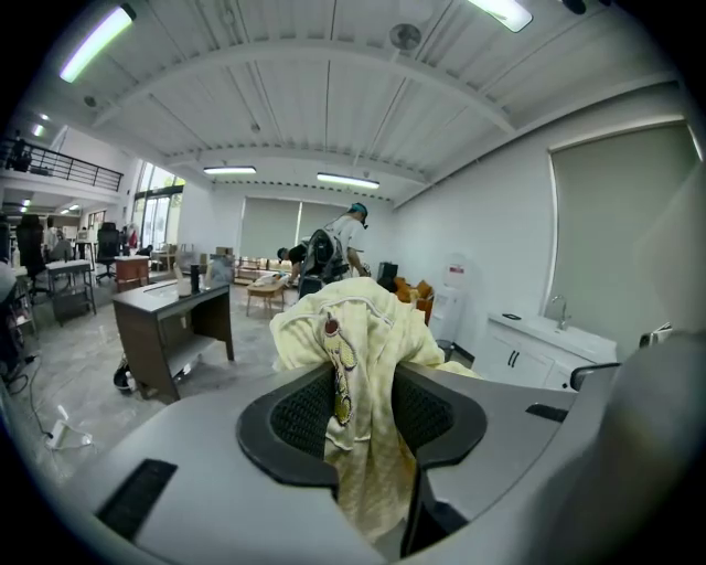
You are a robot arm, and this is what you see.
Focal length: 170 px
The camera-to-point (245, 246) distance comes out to 3.6 metres.
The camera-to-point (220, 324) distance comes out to 1.2 metres.
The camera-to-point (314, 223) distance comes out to 3.8 metres.
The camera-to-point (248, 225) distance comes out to 3.5 metres.
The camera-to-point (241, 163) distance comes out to 2.6 metres.
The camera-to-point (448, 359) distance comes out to 1.6 metres.
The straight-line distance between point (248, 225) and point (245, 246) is 0.5 metres.
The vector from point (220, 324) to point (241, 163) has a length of 3.4 metres.
